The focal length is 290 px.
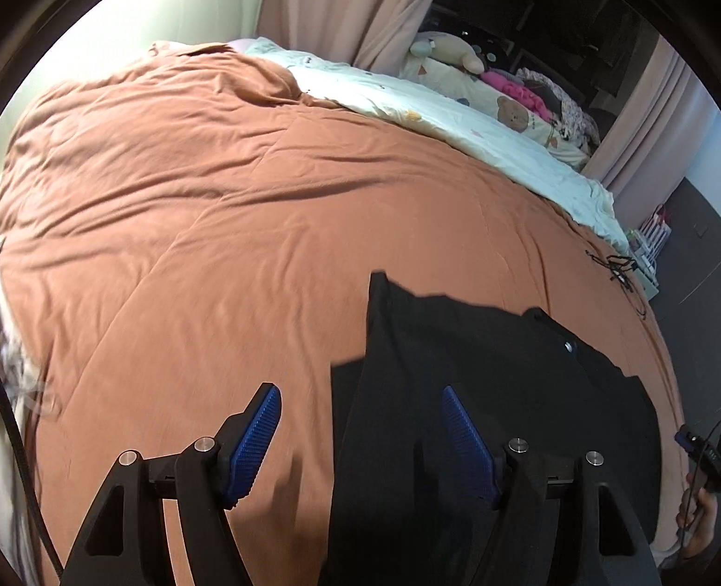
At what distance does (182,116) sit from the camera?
311 mm

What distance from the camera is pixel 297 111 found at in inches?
21.16

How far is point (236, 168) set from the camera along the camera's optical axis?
347 millimetres

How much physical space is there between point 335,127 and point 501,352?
0.525 m

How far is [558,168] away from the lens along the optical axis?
859mm

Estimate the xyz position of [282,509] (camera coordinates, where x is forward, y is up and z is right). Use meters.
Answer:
(0.142, -0.140, -0.051)

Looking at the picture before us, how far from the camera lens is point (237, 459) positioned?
0.210ft

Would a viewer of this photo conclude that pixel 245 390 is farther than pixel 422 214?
No

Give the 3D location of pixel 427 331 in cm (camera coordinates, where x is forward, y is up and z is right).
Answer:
(23.4, -3.2, 5.6)

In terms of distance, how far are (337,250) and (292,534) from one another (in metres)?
0.267

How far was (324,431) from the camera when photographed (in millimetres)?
186

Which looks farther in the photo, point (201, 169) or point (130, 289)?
point (201, 169)

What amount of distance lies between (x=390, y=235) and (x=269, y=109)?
42.6 cm

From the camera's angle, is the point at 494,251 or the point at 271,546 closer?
the point at 271,546

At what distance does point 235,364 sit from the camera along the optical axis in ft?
0.644

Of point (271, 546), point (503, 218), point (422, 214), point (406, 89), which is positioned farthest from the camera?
point (406, 89)

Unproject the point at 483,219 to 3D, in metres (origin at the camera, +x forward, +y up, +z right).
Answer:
(0.462, 0.132, 0.218)

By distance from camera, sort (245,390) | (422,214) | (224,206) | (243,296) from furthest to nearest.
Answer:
(422,214) > (224,206) > (243,296) > (245,390)

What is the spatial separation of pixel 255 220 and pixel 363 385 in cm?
21.8

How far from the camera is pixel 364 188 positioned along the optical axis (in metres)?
0.399

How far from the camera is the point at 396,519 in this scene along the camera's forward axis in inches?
5.34

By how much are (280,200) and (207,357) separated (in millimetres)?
217

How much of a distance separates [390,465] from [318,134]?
53.8 centimetres
